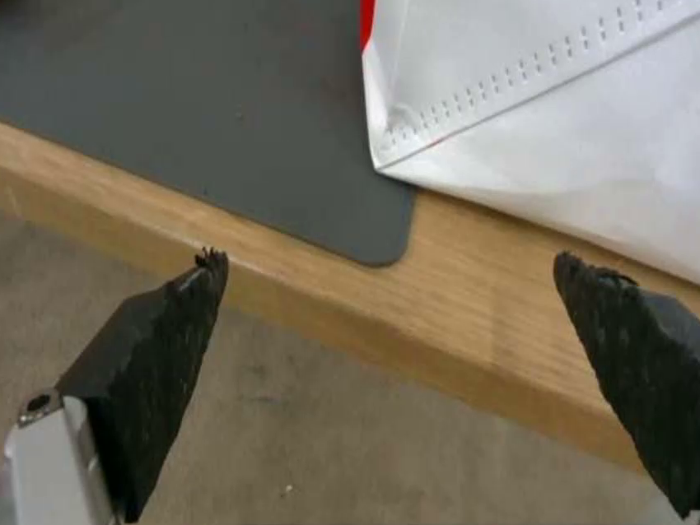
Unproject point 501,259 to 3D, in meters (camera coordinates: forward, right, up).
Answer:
(0.171, 0.065, 0.001)

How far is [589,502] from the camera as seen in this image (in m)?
0.849

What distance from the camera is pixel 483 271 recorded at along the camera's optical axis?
6.54 inches

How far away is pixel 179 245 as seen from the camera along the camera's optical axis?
15.6 cm

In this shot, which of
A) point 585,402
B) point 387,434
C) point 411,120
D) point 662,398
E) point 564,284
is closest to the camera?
point 662,398

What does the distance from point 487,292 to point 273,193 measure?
0.311 feet

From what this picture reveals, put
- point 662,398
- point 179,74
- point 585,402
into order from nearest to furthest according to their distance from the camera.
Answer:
point 662,398 → point 585,402 → point 179,74

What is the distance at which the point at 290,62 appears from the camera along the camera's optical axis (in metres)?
0.228

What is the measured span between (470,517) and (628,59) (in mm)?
801

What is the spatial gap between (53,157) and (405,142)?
146mm

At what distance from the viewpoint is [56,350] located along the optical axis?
2.559 feet

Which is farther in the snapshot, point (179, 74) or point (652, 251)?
point (179, 74)

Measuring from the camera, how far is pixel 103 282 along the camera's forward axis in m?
0.863

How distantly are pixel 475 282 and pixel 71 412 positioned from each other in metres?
0.137

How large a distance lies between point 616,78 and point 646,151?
0.026 metres

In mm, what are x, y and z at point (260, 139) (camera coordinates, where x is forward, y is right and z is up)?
(191, -42, 44)

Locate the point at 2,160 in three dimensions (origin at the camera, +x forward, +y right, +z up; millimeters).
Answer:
(162, -138, 30)

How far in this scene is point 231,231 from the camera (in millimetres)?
160

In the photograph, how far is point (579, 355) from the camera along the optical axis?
0.152 meters

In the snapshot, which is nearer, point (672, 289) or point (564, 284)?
point (564, 284)

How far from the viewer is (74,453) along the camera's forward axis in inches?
2.62

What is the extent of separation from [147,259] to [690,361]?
0.174 m

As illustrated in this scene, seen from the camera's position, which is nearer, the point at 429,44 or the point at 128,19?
the point at 429,44
